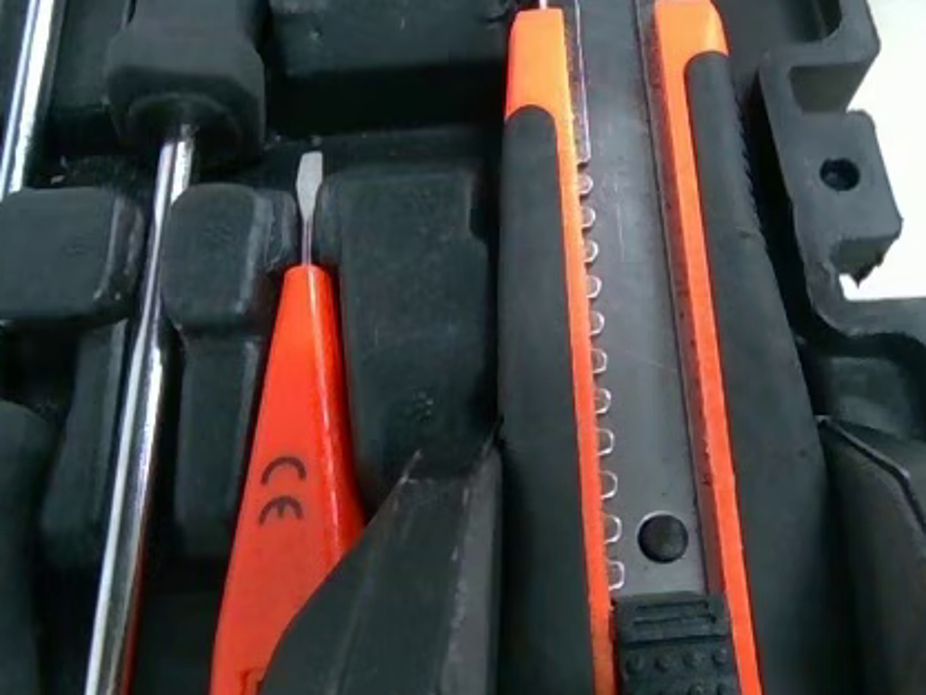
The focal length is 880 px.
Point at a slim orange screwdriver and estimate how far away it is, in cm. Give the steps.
Location: (303, 516)
Edge pixels: (245, 485), (358, 505)
Span in the image = sqrt((358 - 245)^2 + (505 - 485)^2) = 115 px
Real span ≈ 1.2 cm
Distance = focal length * real span / span in the image = 880 * 1.2 / 115 = 9.2 cm
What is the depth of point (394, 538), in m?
0.075
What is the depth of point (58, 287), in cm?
10.3
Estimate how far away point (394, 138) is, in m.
0.124
